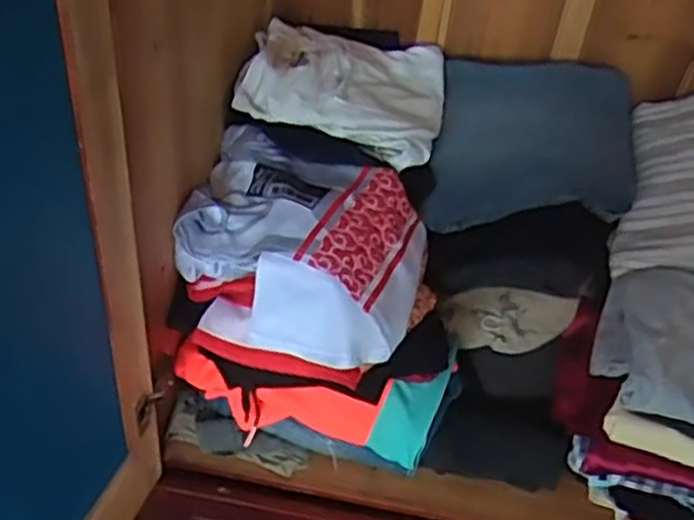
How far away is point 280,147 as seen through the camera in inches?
37.18

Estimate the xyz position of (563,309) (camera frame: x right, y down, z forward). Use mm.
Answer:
(278, 64, 1034)

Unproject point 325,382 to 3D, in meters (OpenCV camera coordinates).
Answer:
(-0.023, 0.134, 0.876)

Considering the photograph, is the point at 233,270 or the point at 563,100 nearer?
the point at 233,270

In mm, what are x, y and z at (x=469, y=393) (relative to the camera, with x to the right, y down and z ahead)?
(153, 167, 1010)

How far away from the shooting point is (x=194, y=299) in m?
0.90

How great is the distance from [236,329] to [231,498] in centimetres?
22.8

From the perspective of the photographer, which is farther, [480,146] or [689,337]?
[480,146]

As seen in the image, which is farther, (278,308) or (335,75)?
(335,75)

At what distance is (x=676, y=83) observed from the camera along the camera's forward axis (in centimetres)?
122.4

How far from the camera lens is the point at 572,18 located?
1281 millimetres

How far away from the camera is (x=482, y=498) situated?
968 millimetres

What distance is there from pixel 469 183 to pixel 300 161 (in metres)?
0.21

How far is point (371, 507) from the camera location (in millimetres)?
960

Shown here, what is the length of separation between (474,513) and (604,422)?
0.634 ft

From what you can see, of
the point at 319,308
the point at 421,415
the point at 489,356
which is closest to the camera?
the point at 319,308

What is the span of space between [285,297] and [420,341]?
17.3 centimetres

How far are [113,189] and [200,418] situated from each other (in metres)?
0.39

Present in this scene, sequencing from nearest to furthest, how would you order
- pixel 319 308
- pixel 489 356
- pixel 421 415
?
pixel 319 308
pixel 421 415
pixel 489 356

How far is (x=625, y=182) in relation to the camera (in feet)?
3.32

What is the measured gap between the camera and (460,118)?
101.4 cm

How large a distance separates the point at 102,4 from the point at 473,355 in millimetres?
630

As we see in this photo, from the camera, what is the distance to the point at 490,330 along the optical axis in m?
1.02
